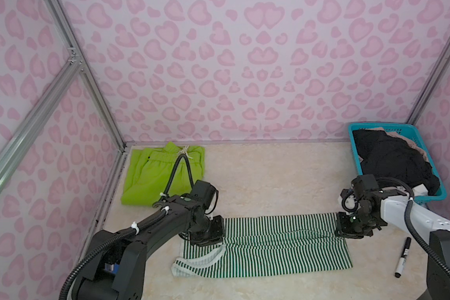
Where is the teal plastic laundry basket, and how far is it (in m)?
(410, 133), 1.132 m
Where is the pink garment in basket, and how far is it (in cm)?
(393, 133), 114.6 cm
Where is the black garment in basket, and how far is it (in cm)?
(418, 173), 99.3 cm
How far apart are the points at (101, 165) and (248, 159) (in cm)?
57.3
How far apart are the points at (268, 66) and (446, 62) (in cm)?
58.0
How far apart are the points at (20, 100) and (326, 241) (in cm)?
93.9
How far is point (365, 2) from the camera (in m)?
0.863
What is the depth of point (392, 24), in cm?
90.5
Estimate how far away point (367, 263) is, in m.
0.902
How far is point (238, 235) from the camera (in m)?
0.936
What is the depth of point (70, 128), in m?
0.950
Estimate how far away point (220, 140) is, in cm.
126.4
